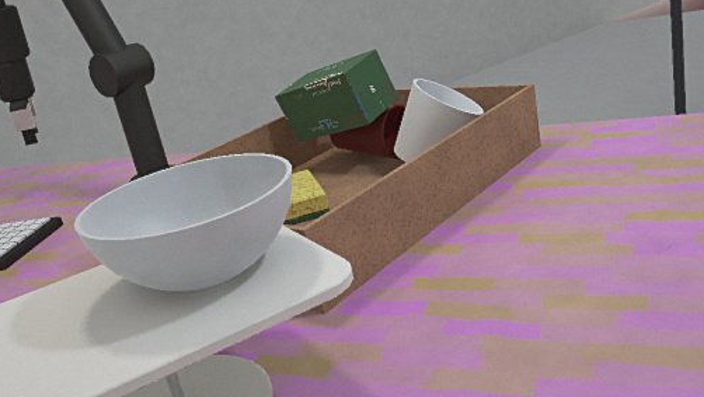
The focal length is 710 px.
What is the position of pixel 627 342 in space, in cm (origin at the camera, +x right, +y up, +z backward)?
(17.6, -9.2, -46.3)

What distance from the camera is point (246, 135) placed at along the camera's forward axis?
882 mm

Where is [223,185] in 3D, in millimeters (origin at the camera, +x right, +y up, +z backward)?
(-94, 9, -518)

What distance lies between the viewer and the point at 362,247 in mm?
604

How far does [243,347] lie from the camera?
1.801 feet

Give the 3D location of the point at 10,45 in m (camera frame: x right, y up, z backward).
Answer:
(-0.495, 0.222, -1.009)

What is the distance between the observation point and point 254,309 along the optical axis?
1.327 ft

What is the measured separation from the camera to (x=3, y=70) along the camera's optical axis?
39.94 inches

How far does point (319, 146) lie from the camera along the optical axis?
98.7cm

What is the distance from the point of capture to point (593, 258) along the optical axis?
1.881 feet

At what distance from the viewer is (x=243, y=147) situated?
880mm

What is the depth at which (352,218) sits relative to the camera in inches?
23.25
